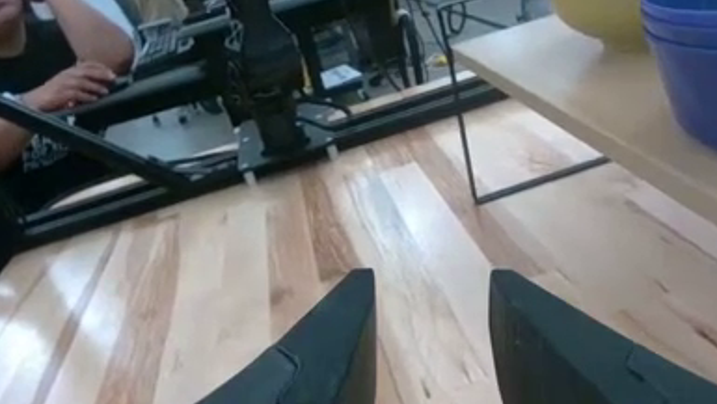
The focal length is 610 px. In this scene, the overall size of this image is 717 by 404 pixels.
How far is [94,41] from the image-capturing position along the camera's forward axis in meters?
1.374

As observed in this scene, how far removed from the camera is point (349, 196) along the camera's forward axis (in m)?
0.657

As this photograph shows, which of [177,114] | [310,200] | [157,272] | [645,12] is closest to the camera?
[645,12]

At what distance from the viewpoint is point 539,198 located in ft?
1.780

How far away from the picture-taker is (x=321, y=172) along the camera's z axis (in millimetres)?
740

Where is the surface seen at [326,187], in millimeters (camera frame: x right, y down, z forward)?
(-36, -17, 701)

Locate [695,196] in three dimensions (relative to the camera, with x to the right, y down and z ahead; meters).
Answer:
(0.122, -0.002, 0.215)

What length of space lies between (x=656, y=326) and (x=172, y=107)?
1.125 metres

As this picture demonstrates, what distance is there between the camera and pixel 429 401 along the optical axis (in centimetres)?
36.4

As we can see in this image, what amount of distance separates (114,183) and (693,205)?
79.0cm

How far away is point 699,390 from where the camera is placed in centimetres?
6.3

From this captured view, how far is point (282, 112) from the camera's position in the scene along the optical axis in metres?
0.752

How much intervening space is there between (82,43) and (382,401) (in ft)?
4.215

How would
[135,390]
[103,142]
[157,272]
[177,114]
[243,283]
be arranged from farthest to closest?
1. [177,114]
2. [103,142]
3. [157,272]
4. [243,283]
5. [135,390]

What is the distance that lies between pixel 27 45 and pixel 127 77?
34.0cm

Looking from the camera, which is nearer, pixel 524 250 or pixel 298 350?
pixel 298 350

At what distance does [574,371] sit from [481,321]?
35.6 cm

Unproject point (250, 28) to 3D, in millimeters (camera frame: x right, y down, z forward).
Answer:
(-122, -195, 678)

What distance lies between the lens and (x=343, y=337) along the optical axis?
78mm

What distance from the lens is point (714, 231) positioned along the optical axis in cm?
43.1

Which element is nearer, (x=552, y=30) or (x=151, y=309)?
(x=552, y=30)

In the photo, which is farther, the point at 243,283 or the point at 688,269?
the point at 243,283

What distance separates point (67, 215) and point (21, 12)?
2.816 ft
